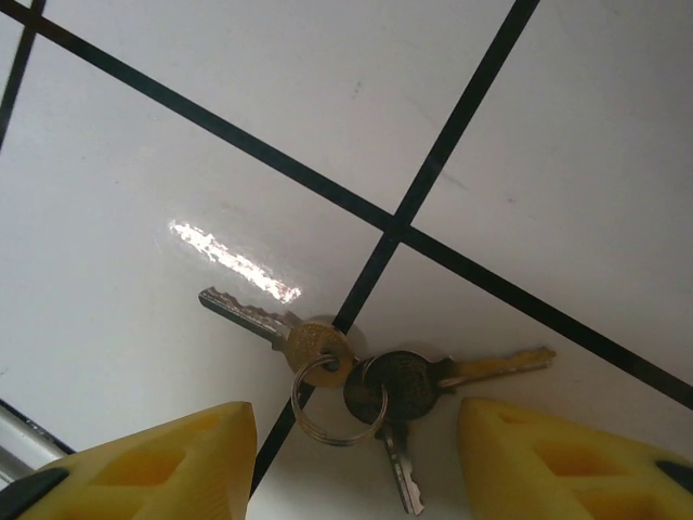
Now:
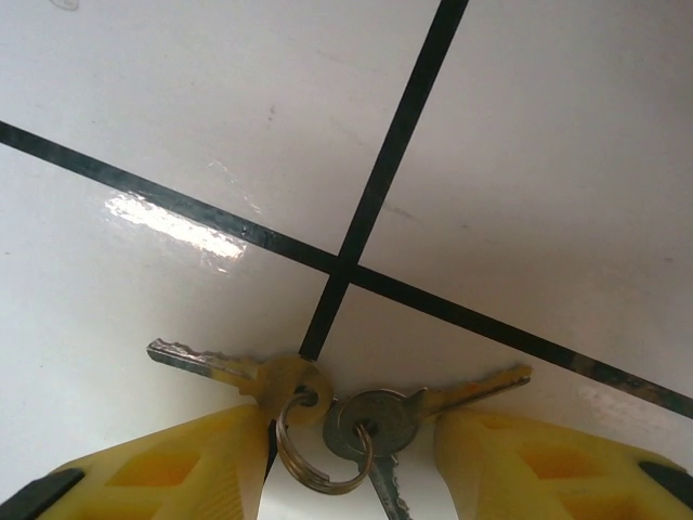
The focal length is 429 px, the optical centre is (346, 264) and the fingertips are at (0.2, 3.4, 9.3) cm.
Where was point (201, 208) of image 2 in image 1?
[285, 161]
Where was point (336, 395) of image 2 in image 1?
[364, 354]
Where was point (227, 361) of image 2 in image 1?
[266, 317]
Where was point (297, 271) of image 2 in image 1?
[355, 225]
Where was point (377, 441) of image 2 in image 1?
[396, 404]
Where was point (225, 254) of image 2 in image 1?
[295, 202]
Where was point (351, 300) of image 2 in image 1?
[398, 259]
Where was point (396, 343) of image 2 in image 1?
[432, 307]
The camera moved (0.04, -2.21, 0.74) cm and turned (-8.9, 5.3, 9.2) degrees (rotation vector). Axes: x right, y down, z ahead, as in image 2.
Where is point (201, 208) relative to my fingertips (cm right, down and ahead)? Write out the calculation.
Match in image 1: (285, 161)
Lens distortion: small
Without the rotation = (285, 161) rotated by (8.9, -5.3, -9.2) degrees = (217, 100)
Shift in y = 100 − 208 = -108 px
Pixels from centre = 100 − 264 = -164 px
Depth = (focal length × move down − pixels from centre × move ahead) / shift = (429 × (-2.21) − (-164) × 0.74) / (-108) = (-948.09 − (-121.36)) / (-108) = -826.73 / (-108) = 7.7 cm
Right of the camera = (x − centre x) × depth / focal length = (201 − 346) × 7.7 / 429 = -2.6 cm
Down from the camera = (y − centre y) × depth / focal length = (208 − 264) × 7.7 / 429 = -1.0 cm
Offset = (right, down, depth) − fingertips = (-2.6, -1.0, 7.7) − (0.2, 3.4, 9.3) = (-2.8, -4.4, -1.6) cm
Between the fingers? no
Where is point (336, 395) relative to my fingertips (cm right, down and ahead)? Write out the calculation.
Match in image 1: (364, 354)
Lens distortion: small
Without the rotation = (364, 354) rotated by (8.9, -5.3, -9.2) degrees = (333, 286)
Shift in y = 286 − 395 = -109 px
Pixels from centre = 286 − 264 = 22 px
Depth = (focal length × move down − pixels from centre × move ahead) / shift = (429 × (-2.21) − 22 × 0.74) / (-109) = (-948.09 − 16.28) / (-109) = -964.37 / (-109) = 8.8 cm
Right of the camera = (x − centre x) × depth / focal length = (336 − 346) × 8.8 / 429 = -0.2 cm
Down from the camera = (y − centre y) × depth / focal length = (395 − 264) × 8.8 / 429 = 2.7 cm
Offset = (right, down, depth) − fingertips = (-0.2, 2.7, 8.8) − (0.2, 3.4, 9.3) = (-0.4, -0.7, -0.5) cm
Between the fingers? yes
